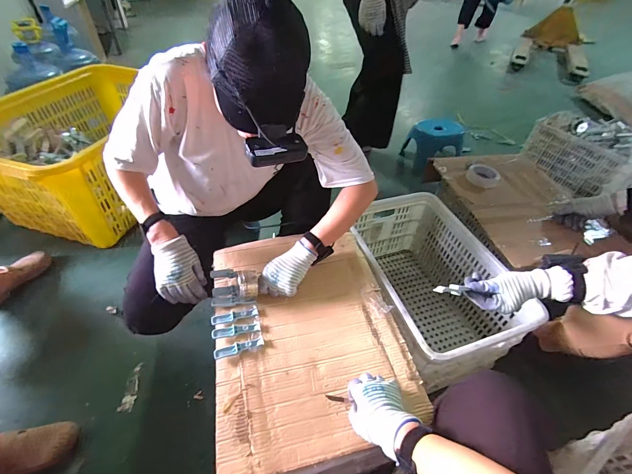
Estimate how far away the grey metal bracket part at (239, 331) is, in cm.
64.7
